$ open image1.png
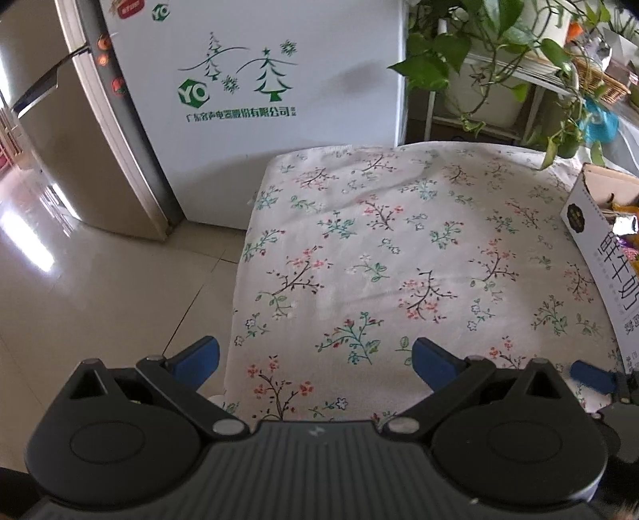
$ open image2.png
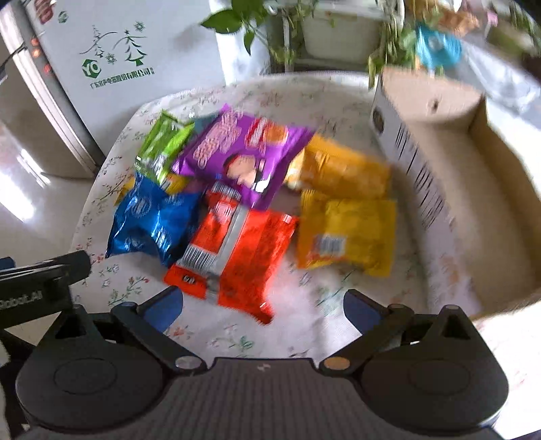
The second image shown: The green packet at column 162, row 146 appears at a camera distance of 24.5 cm.
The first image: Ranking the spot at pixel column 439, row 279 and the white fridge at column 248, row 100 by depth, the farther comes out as the white fridge at column 248, row 100.
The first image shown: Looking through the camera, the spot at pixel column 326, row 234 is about 31.3 cm away.
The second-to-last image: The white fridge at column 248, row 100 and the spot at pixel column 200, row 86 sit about 9.4 cm from each other.
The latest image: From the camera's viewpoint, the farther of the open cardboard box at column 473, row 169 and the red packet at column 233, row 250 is the open cardboard box.
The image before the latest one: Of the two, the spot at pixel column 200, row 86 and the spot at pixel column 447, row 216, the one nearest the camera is the spot at pixel column 447, row 216.
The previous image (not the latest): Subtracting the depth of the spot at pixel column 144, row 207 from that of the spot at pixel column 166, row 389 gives -56.4 cm.
